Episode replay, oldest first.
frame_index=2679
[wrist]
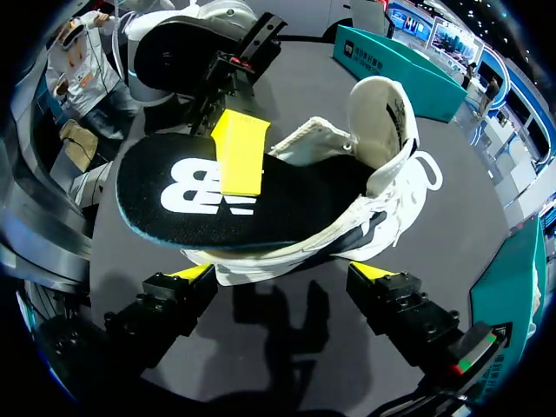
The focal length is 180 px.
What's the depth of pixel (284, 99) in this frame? ~33.3 centimetres
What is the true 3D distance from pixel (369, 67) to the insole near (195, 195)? ~51.0 centimetres
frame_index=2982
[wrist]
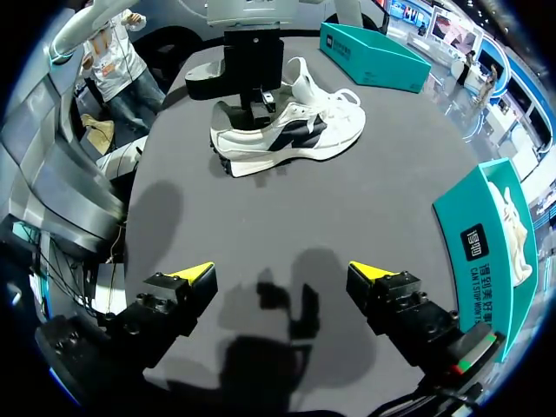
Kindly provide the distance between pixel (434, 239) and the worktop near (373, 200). ~15.0 centimetres
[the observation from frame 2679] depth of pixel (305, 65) ~43.9 centimetres
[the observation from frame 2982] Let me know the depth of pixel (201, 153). ~33.9 centimetres
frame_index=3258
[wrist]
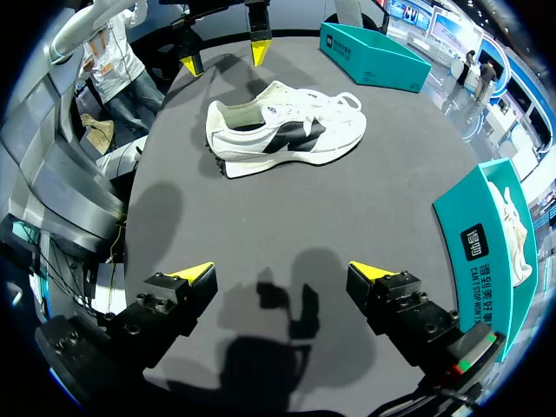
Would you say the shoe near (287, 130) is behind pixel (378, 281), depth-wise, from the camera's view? Yes
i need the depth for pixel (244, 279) ~23.8 centimetres
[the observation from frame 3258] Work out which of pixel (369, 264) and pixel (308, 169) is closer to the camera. Pixel (369, 264)
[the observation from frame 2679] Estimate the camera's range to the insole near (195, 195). ~7.1 centimetres
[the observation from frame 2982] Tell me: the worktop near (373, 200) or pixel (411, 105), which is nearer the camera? The worktop near (373, 200)
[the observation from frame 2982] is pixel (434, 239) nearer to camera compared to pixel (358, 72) Yes
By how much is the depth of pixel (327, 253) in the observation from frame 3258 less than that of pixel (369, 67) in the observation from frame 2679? 9.2 centimetres
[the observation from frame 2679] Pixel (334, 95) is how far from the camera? ~35.0 centimetres
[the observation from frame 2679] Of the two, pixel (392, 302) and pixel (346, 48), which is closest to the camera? Pixel (392, 302)
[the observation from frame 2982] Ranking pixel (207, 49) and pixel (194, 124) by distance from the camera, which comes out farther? Pixel (207, 49)
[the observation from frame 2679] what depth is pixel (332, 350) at ~14.2 centimetres
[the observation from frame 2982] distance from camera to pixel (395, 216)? ~27.0 centimetres
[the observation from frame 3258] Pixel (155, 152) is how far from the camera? ~35.0 centimetres
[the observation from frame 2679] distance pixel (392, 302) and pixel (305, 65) ~58.4 centimetres
